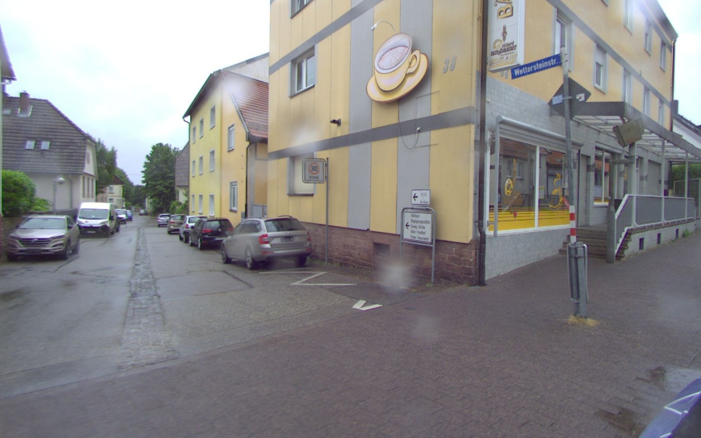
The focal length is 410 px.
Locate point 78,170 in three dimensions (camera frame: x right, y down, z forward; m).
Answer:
(-21.24, -3.62, 31.85)

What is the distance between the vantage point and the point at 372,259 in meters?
10.5

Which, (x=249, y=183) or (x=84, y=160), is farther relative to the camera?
(x=84, y=160)

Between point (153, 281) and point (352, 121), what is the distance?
257 inches

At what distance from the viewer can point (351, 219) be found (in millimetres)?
11232

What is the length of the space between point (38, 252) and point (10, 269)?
2632 millimetres

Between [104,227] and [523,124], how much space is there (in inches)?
1142

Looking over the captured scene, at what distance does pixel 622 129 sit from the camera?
906cm

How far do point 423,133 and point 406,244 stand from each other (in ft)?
7.89

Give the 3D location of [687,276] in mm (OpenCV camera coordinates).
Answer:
(6588, 1071, 8218)

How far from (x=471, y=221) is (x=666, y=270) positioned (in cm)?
449

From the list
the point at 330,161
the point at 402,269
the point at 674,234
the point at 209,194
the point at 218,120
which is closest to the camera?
the point at 402,269

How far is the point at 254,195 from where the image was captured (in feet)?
63.9

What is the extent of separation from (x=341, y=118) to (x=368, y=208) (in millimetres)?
2765

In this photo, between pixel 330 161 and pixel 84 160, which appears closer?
pixel 330 161

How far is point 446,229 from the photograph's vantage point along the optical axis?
8.28 metres

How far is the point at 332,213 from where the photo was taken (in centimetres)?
1213

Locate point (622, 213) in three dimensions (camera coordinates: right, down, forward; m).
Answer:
(6.53, -0.12, 10.01)

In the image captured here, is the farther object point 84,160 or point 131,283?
point 84,160

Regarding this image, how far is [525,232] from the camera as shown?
30.3ft

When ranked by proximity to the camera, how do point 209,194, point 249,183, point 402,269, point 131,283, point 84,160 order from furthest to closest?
point 84,160
point 209,194
point 249,183
point 131,283
point 402,269

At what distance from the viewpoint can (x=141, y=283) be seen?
10.2 meters

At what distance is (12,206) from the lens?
55.1 ft
